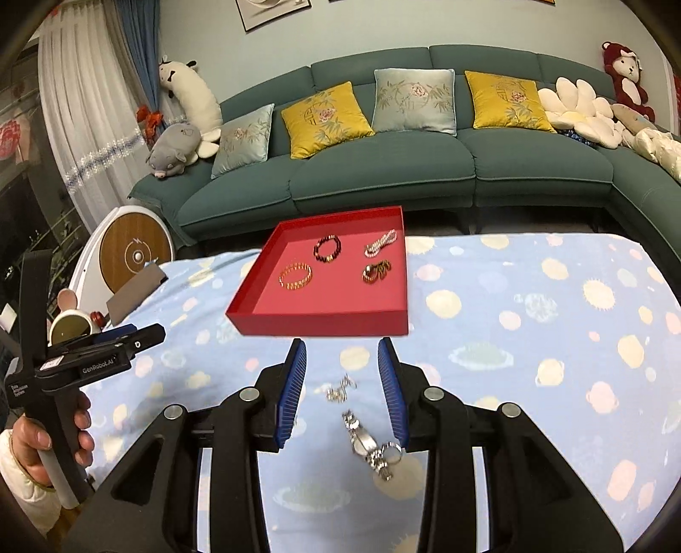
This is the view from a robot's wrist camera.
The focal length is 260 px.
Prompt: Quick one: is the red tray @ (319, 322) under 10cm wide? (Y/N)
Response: N

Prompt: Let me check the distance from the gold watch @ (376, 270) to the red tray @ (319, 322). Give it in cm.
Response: 12.9cm

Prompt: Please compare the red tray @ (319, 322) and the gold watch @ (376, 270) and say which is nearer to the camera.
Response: The red tray

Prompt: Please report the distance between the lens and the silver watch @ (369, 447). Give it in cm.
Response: 20.4cm

